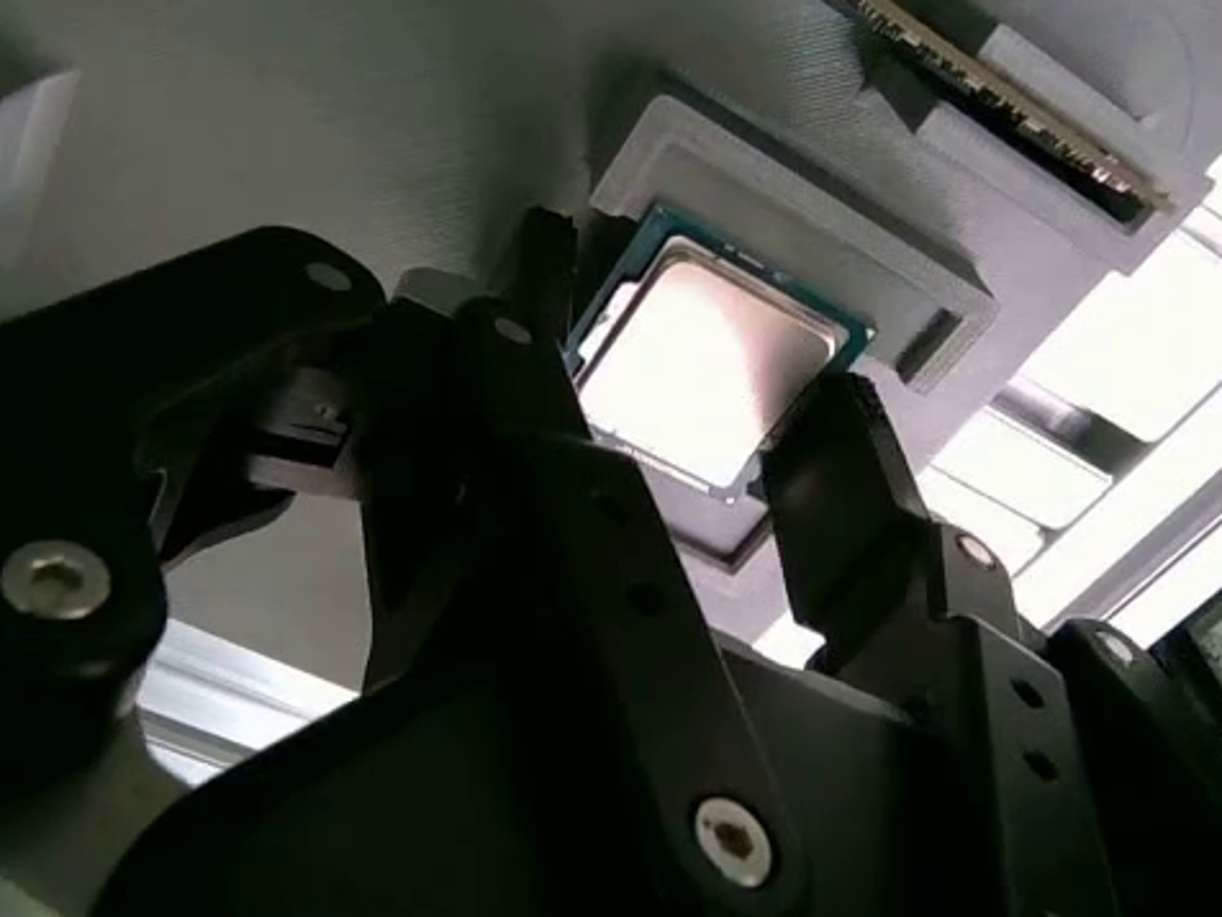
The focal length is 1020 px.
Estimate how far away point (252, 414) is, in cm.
10.5
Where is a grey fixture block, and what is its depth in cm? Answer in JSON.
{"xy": [684, 155], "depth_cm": 13.2}
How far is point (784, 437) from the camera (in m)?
0.154
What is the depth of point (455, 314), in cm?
11.7
